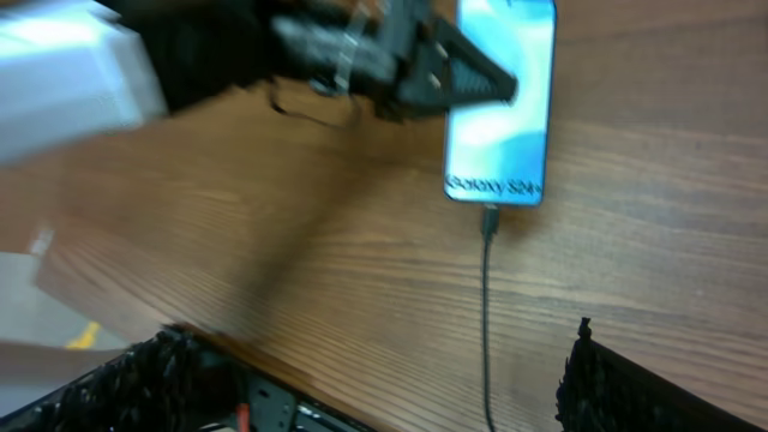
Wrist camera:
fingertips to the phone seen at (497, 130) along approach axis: 22.6 cm.
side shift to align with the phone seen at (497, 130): Right by 8.8 cm.
